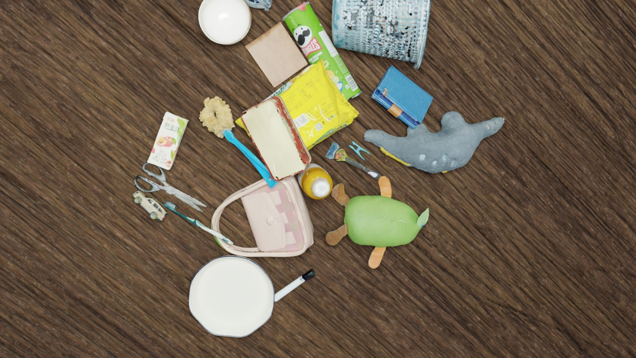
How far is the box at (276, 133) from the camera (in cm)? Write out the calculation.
Edges: (258, 103), (295, 174)
Real span parallel to the image plane ~ 17.1 cm
Apparent span = sqrt((295 - 258)**2 + (174 - 103)**2) = 80 px
Focal length ~ 460 px
Depth = focal length * real span / apparent span = 460 * 17.1 / 80 = 98.3 cm
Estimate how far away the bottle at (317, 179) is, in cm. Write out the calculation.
Edges: (304, 171), (329, 195)
Real span parallel to the image plane ~ 7.7 cm
Apparent span = sqrt((329 - 304)**2 + (195 - 171)**2) = 35 px
Depth = focal length * real span / apparent span = 460 * 7.7 / 35 = 101.2 cm
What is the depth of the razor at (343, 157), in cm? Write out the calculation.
Edges: (327, 150), (380, 176)
Real span parallel to the image plane ~ 14.2 cm
Apparent span = sqrt((380 - 327)**2 + (176 - 150)**2) = 59 px
Depth = focal length * real span / apparent span = 460 * 14.2 / 59 = 110.7 cm
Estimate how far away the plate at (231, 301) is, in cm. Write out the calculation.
Edges: (188, 296), (274, 296)
Real span parallel to the image plane ~ 20.8 cm
Apparent span = 274 - 188 = 86 px
Depth = focal length * real span / apparent span = 460 * 20.8 / 86 = 111.3 cm
